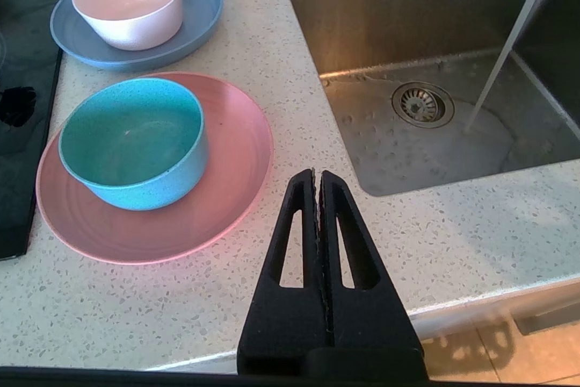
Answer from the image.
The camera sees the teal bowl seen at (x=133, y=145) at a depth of 0.328 m.
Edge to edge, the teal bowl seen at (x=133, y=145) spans 0.114 m.
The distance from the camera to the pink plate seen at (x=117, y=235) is 0.293 m.
